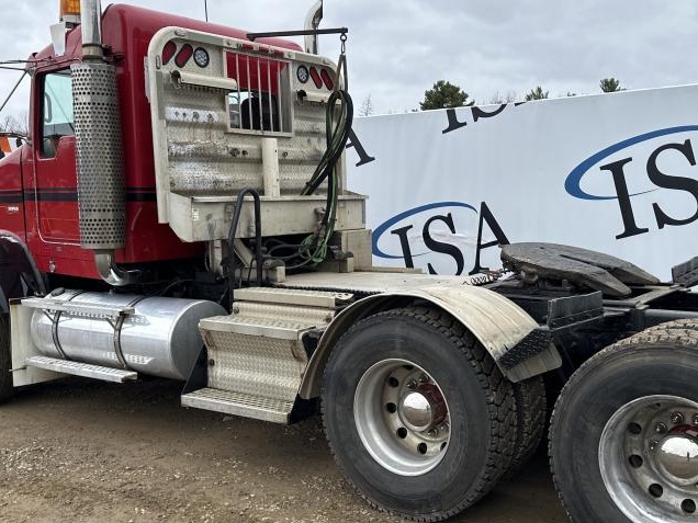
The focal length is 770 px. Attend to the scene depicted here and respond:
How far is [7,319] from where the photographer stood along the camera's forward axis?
6.40 meters

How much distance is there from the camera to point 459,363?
11.9 ft

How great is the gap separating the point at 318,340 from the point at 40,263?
9.99 feet

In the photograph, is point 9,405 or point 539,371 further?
point 9,405

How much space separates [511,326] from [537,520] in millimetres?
1081

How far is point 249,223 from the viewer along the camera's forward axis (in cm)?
541

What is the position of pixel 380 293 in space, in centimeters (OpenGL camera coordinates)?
(17, -17, -404)

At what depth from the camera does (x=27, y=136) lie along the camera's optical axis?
6178mm

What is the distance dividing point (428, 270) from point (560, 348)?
15.6 ft

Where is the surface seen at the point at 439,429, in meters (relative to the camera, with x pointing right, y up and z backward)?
(0.47, -0.88, -3.95)

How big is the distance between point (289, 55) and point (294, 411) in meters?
2.86

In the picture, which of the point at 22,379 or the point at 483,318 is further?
the point at 22,379

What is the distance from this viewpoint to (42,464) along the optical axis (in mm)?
5115

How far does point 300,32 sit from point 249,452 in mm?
2868

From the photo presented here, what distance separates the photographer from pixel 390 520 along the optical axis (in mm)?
3961

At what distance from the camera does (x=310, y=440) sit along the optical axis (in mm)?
5362

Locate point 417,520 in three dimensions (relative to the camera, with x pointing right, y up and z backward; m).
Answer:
(0.35, -1.33, -3.89)

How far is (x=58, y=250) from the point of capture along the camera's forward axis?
6084mm

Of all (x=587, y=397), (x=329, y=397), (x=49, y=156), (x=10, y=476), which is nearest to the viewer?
(x=587, y=397)

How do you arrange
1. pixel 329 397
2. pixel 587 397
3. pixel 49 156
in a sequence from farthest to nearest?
pixel 49 156
pixel 329 397
pixel 587 397

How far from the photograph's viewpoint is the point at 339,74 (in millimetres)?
5766

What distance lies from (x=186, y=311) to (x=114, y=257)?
2.50 ft
